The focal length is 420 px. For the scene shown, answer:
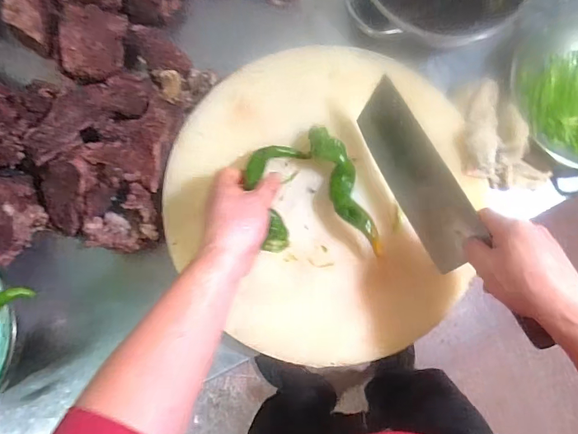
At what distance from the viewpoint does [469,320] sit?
1.30m

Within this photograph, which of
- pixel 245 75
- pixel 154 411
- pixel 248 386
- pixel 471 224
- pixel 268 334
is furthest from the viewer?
pixel 248 386

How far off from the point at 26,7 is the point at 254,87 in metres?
0.33

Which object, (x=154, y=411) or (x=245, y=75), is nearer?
(x=154, y=411)

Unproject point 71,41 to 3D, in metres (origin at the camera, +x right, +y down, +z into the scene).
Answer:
(-0.285, -0.232, 0.591)

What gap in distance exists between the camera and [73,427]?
297 millimetres

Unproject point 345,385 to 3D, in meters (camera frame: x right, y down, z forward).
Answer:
(0.180, 0.526, 1.283)

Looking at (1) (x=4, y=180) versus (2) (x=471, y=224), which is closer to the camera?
(2) (x=471, y=224)

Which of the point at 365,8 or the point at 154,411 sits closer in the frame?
the point at 154,411

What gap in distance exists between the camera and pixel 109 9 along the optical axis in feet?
2.04

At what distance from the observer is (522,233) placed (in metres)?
0.37

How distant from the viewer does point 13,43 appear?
2.133ft

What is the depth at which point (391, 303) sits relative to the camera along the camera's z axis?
515 millimetres

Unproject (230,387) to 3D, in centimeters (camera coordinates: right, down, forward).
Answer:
(-17.5, 52.8, 131.2)

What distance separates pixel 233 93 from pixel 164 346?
1.165 ft

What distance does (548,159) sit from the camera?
543 millimetres

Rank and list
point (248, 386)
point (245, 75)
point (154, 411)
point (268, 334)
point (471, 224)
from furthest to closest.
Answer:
point (248, 386) → point (245, 75) → point (268, 334) → point (471, 224) → point (154, 411)

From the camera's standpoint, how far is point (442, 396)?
68.7cm

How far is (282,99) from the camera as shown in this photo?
0.57 meters

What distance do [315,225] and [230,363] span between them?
0.704 feet

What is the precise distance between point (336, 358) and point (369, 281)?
0.10 metres

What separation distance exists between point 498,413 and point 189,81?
129.0cm

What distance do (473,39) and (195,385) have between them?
1.873 ft
